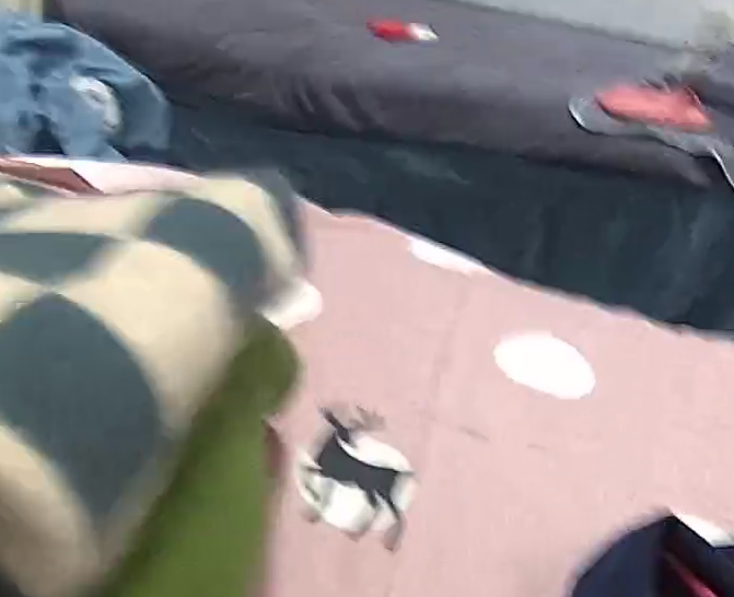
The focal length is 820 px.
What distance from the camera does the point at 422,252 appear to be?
2.244 ft

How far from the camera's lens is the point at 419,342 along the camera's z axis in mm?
566

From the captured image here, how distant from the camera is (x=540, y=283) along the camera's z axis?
1.095 m

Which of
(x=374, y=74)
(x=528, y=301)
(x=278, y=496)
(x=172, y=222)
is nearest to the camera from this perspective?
(x=172, y=222)

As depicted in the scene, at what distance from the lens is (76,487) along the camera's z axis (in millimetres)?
163

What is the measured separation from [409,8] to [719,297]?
0.899 meters

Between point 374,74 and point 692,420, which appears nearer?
point 692,420

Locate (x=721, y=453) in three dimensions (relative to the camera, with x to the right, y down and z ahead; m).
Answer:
(0.232, 0.099, 0.494)

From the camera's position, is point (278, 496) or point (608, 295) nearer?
point (278, 496)

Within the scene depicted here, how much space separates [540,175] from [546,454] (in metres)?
0.628

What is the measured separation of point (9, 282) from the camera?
0.617 ft

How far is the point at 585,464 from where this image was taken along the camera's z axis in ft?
1.556

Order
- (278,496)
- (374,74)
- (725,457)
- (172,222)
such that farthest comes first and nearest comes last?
1. (374,74)
2. (725,457)
3. (278,496)
4. (172,222)

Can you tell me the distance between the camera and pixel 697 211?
943mm

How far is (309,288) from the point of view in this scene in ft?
2.003

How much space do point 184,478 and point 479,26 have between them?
138.5 cm

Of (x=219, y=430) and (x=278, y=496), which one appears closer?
(x=219, y=430)

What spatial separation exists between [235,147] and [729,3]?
3.275 feet

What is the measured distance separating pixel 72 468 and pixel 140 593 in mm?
46

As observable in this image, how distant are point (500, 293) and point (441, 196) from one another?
0.504 metres

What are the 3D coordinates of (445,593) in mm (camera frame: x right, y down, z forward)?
(36, 144, 380)

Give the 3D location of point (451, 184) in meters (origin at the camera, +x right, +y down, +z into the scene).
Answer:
(0.112, -0.157, 1.110)

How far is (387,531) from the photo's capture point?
0.411 meters
